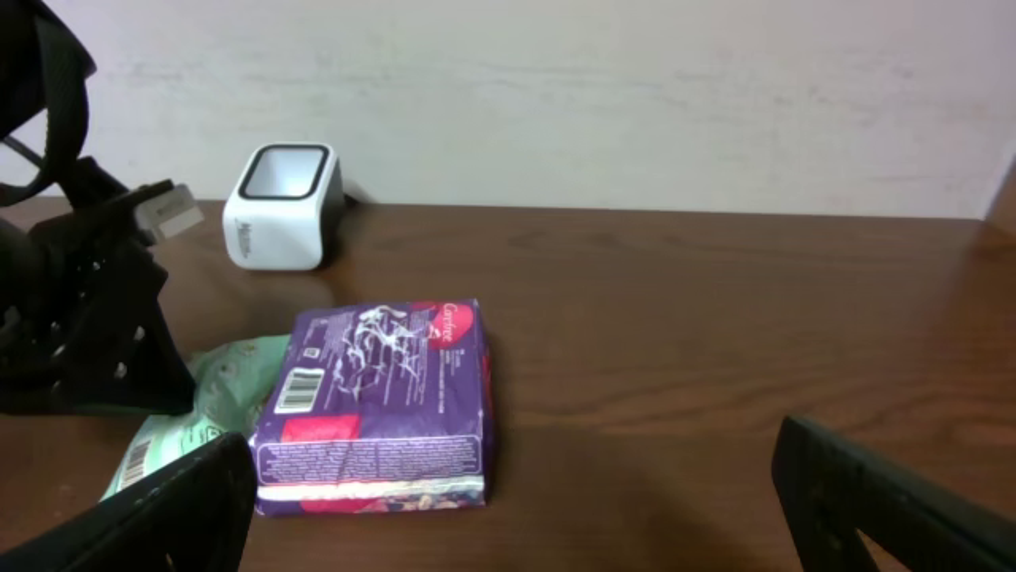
The purple pack at column 372, row 439 is roughly 4.4 in across.
